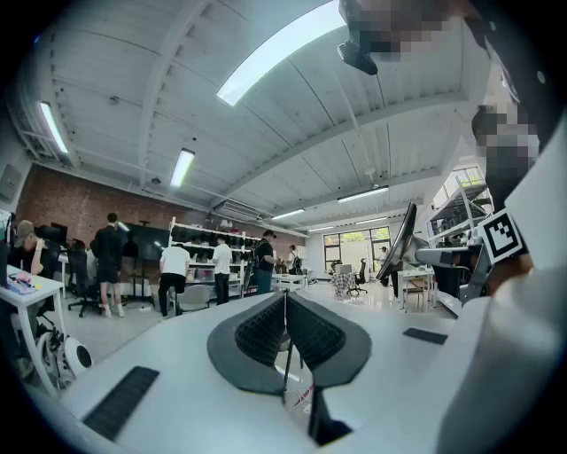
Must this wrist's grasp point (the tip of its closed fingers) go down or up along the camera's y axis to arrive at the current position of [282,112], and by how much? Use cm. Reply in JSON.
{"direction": "up", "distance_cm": 151.1}

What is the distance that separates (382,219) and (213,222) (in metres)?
6.30

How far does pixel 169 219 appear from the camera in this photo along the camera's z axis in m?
2.97

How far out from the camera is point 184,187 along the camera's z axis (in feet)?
9.90

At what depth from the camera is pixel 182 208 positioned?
3275 millimetres

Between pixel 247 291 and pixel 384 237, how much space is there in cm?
589.4

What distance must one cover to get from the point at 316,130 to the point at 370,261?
228.49 inches

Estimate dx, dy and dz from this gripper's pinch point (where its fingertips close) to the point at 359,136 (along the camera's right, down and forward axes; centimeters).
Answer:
(96.6, -124.9, 131.8)

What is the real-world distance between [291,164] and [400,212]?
5.22 meters

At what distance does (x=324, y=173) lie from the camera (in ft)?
8.76

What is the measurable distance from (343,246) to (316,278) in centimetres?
202.6

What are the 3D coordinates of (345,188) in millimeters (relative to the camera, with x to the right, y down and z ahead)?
(1552, -1002, 3220)

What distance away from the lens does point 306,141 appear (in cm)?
182.5

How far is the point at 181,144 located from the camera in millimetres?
1703

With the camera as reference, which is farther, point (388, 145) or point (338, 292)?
point (338, 292)

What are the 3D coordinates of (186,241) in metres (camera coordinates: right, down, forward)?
(-2.325, 0.342, 2.754)

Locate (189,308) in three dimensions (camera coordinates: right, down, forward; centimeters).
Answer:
(-132.1, 112.0, 145.6)

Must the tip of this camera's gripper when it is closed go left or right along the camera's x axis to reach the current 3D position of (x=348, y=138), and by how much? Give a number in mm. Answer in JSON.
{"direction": "right", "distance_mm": 981}

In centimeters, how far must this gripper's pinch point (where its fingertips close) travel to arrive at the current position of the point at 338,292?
415.4

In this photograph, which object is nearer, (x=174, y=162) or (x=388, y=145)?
(x=388, y=145)

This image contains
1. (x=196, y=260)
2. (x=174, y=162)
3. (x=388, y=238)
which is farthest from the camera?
(x=388, y=238)

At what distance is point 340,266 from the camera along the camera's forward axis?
11.986 feet

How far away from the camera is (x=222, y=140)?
1777 mm

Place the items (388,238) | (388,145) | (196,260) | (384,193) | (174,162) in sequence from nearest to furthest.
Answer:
1. (388,145)
2. (174,162)
3. (196,260)
4. (384,193)
5. (388,238)

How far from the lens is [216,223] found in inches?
142.11

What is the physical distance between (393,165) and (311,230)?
411.8 cm

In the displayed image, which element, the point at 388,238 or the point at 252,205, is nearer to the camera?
the point at 252,205
